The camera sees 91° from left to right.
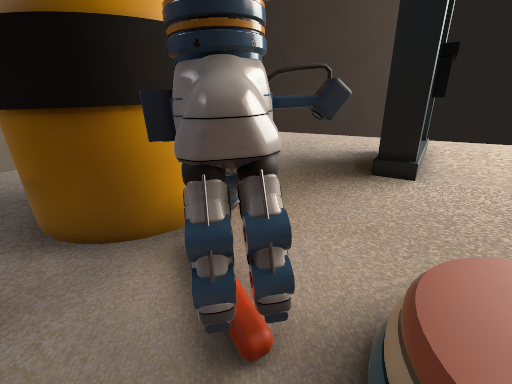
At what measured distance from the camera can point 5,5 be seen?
20.1cm

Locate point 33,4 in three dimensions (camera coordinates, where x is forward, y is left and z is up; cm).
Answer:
(19.9, 17.6, 14.8)

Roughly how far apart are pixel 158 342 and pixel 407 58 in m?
0.480

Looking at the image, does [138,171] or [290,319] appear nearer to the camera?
[290,319]

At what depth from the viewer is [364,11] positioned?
6.032ft

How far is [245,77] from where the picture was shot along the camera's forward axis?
0.437 ft

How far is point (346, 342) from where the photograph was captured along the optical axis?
15.6 cm

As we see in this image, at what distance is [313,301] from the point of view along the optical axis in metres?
0.188

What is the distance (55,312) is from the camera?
186 millimetres

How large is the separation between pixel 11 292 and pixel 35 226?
0.456 ft

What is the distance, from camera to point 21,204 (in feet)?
1.271

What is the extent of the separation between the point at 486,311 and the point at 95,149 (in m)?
0.296

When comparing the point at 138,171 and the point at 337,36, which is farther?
the point at 337,36

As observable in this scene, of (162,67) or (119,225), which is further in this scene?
(119,225)

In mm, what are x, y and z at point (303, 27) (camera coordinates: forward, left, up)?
(2115, -399, 1381)

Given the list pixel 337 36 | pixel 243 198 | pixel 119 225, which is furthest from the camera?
pixel 337 36

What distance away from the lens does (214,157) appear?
126 mm

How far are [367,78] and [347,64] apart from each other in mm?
199

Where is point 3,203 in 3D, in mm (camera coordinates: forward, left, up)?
(394, 395, -18)

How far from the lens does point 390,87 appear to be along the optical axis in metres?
0.413

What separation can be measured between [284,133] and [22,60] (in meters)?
0.854

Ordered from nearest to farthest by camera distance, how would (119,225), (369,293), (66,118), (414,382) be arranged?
(414,382) < (369,293) < (66,118) < (119,225)

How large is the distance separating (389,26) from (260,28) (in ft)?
7.144
